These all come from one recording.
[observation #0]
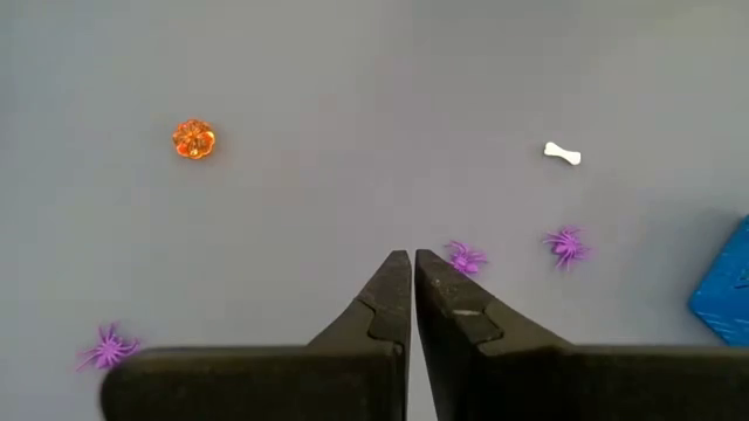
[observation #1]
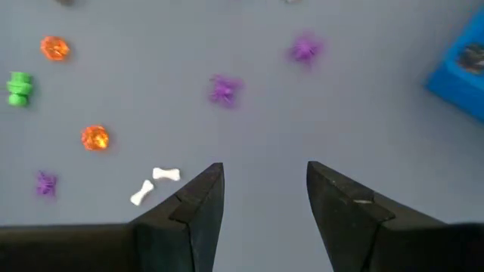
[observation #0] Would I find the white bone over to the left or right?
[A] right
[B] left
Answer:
[A]
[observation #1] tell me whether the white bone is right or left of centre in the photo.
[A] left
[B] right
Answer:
[A]
